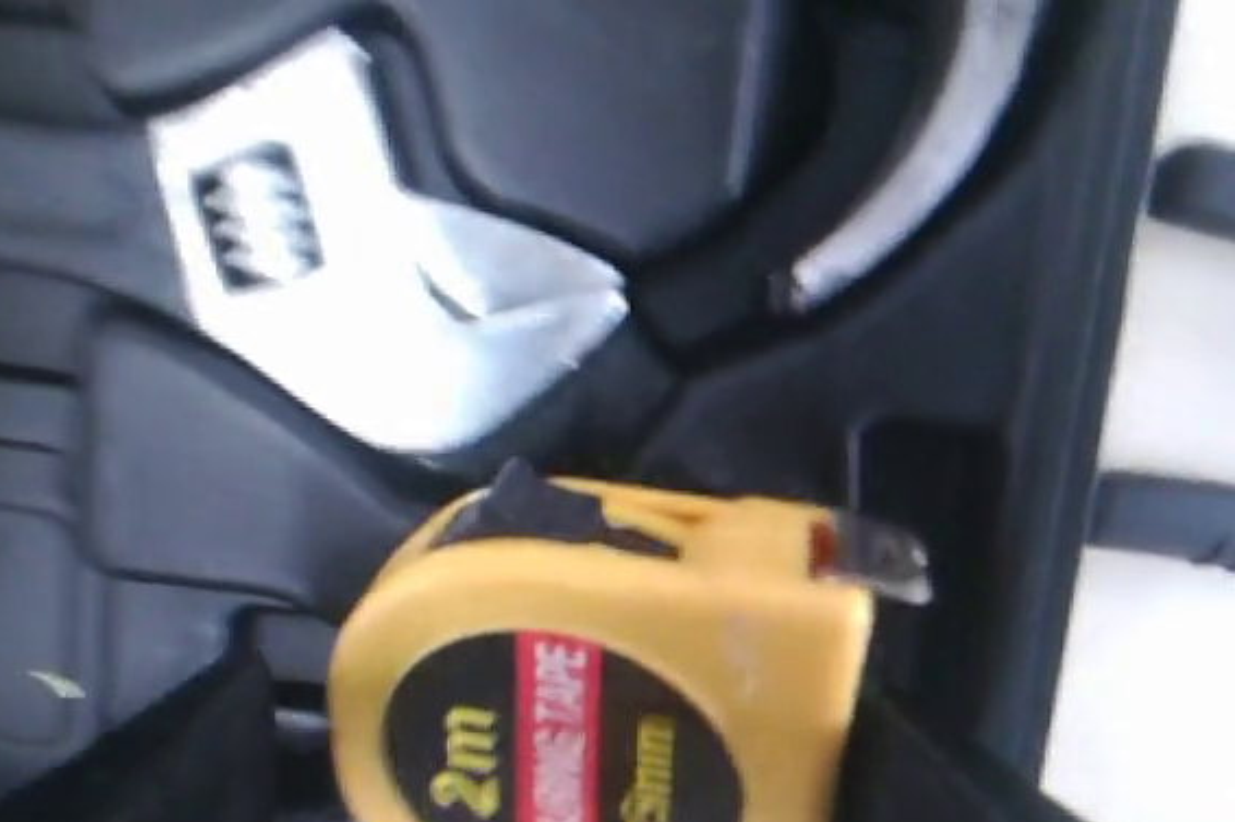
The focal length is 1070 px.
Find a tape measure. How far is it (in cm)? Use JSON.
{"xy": [592, 681], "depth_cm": 11.0}
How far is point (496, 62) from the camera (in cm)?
12.9
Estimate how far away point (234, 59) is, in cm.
13.0
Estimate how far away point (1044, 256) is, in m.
0.127
